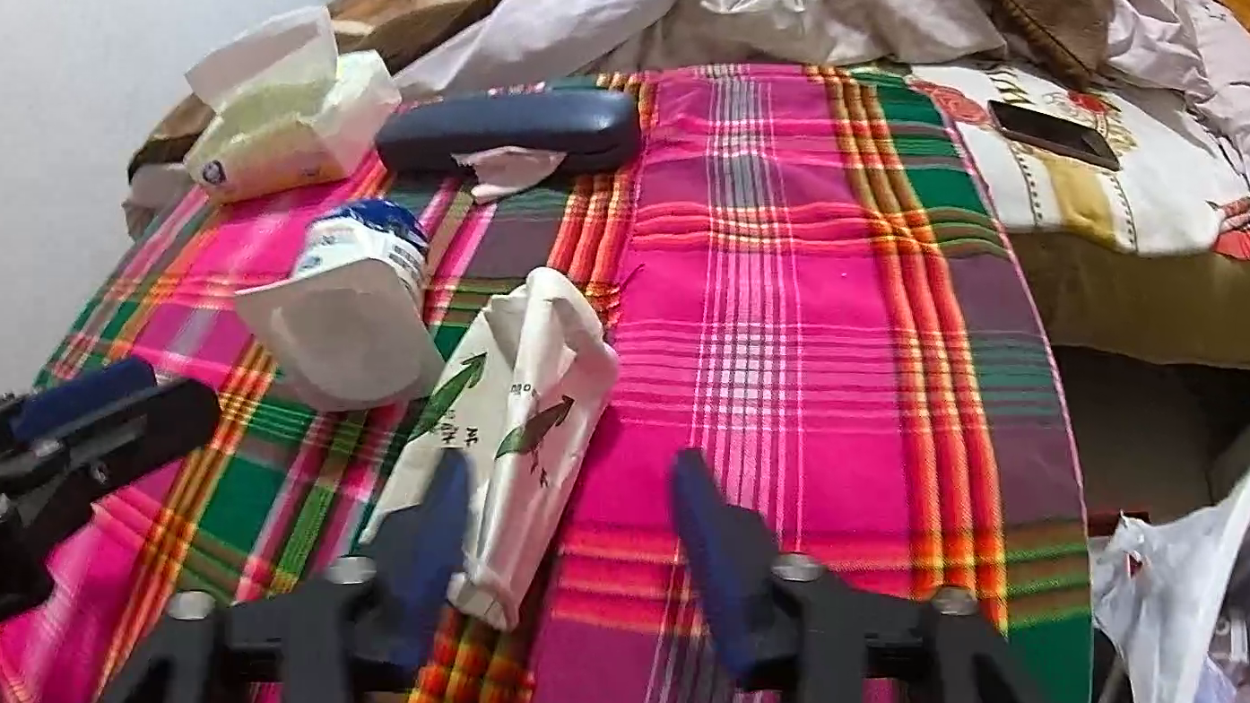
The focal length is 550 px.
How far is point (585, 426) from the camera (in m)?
0.150
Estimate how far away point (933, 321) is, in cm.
16.1
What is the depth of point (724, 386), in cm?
16.6
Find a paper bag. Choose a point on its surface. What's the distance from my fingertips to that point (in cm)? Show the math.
Where the fingertips would meet: pixel (567, 480), depth ≈ 12.9 cm
Paper bag: pixel (520, 398), depth ≈ 11.8 cm
Ahead = object depth − fingertip depth = 11.8 − 12.9 = -1.1 cm
Right of the fingertips ≈ -1.0 cm
Down from the fingertips ≈ -2.1 cm
Straight-line distance = √(ahead² + right² + down²) = √((-1.1)² + (-1.0)² + (-2.1)²) = 2.6 cm
